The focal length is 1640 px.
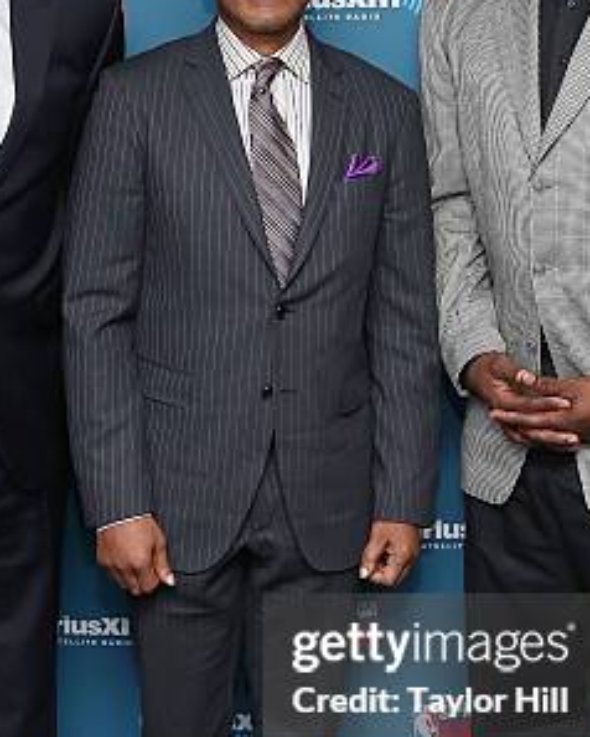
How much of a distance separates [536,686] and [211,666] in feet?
1.82

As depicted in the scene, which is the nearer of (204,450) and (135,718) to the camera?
(204,450)

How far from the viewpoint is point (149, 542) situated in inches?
94.9

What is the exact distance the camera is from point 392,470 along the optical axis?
251 cm

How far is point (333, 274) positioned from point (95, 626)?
3.03 feet

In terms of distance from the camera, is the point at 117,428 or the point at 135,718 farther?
the point at 135,718

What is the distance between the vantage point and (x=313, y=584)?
8.25 feet

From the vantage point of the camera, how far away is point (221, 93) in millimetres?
2398

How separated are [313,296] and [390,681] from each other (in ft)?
2.99

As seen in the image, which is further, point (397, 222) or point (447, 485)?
point (447, 485)

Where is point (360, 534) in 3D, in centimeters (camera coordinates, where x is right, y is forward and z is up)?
(10, 251, -25)

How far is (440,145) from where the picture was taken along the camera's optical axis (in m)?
2.57

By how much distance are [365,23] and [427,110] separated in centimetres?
28

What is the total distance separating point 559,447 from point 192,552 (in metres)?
0.57

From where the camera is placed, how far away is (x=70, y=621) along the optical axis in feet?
9.72

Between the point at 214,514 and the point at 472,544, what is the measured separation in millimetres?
450

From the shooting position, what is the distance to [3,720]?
2.62 meters

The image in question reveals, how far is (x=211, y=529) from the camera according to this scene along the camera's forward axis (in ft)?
8.00

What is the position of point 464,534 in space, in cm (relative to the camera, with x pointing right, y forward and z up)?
(29, 280, -28)

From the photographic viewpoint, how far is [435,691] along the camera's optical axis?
3021mm

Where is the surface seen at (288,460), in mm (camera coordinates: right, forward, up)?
(-9, 2431, -136)
